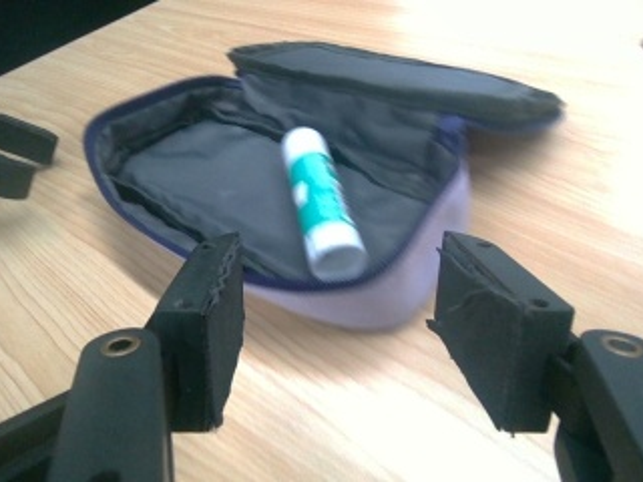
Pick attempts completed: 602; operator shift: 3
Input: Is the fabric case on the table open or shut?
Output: The fabric case is open.
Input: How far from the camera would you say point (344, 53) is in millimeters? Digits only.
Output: 338
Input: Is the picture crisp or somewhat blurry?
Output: Somewhat blurry
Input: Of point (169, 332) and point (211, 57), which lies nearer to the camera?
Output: point (169, 332)
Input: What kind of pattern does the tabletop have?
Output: Light wood grain
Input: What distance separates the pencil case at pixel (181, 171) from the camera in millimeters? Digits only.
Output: 270
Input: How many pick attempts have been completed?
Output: 602 pick attempts have been completed.
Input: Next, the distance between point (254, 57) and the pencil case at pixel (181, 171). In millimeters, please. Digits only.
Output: 106
